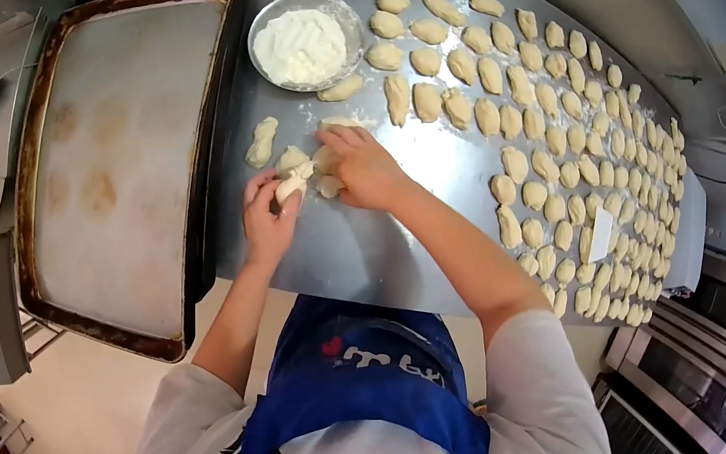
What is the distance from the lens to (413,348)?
48.4 cm

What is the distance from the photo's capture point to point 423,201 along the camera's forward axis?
1.363 feet

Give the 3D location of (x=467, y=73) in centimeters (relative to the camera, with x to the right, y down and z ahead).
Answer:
(19.9, -28.2, 51.8)

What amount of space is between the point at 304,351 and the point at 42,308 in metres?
0.54

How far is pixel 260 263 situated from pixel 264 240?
0.106ft

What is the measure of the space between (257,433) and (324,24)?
0.60 m

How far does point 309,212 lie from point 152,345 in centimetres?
35.3

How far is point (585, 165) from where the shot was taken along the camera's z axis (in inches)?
23.34

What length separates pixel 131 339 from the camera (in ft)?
1.30

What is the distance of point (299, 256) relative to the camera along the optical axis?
57.2cm

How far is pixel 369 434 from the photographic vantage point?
0.708 ft

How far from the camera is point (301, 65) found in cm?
48.6

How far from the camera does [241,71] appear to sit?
510 millimetres

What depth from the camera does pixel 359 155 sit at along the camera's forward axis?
443 millimetres

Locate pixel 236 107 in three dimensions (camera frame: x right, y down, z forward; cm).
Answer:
(-22.7, -22.3, 52.3)

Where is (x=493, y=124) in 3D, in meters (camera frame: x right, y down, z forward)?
(0.252, -0.195, 0.548)
